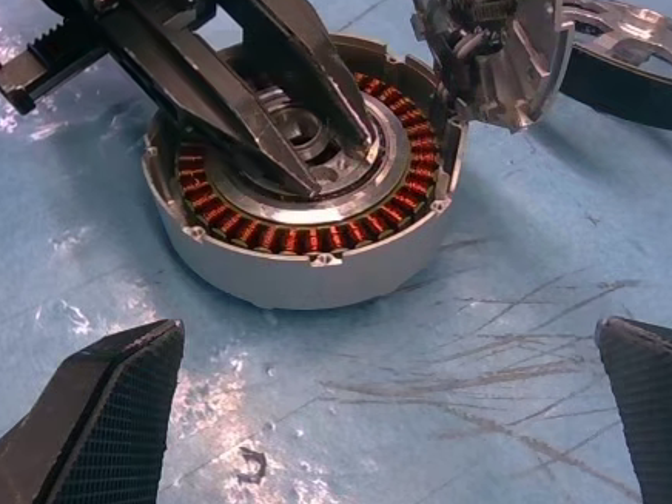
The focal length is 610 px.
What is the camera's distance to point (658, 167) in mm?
218

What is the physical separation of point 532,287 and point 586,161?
61 millimetres

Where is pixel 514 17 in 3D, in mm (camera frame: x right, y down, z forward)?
(41, -53, 140)

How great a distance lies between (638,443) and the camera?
9.1cm

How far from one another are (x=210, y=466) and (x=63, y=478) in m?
0.093

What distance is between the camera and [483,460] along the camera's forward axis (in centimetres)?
15.4

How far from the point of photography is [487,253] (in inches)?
7.59

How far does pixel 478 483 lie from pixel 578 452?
28 millimetres

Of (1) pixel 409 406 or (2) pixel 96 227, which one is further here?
(2) pixel 96 227

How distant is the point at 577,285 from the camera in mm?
187

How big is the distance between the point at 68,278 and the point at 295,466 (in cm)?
9.0

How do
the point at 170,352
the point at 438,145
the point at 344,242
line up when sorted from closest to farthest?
1. the point at 170,352
2. the point at 344,242
3. the point at 438,145

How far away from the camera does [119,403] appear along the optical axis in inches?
3.01

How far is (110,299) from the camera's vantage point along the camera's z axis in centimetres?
17.8

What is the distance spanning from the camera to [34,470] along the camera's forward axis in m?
0.061

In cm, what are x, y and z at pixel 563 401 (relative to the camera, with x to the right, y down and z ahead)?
(6.2, 4.1, 16.4)

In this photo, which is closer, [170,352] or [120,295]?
[170,352]

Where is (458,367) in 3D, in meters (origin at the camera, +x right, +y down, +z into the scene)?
(0.034, 0.033, 0.169)

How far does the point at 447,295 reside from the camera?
0.183m

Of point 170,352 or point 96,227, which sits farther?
point 96,227

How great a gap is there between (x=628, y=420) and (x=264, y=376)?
9.7 cm

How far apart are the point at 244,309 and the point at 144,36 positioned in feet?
0.266

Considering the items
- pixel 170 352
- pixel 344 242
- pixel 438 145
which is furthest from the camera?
pixel 438 145
